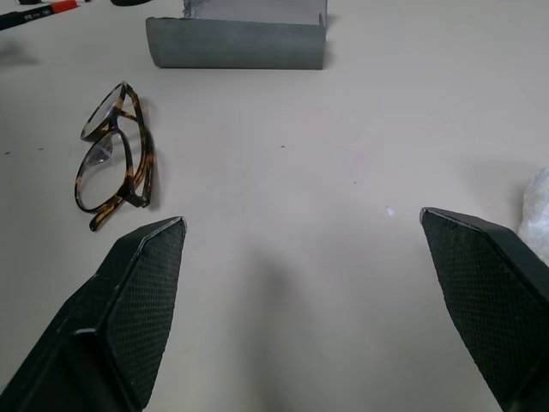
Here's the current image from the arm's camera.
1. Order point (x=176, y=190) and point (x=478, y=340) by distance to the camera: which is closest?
point (x=478, y=340)
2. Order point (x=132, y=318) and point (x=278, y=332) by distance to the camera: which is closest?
point (x=132, y=318)
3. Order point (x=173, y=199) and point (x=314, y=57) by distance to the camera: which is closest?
point (x=173, y=199)
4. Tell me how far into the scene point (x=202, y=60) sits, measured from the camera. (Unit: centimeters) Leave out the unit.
30.1
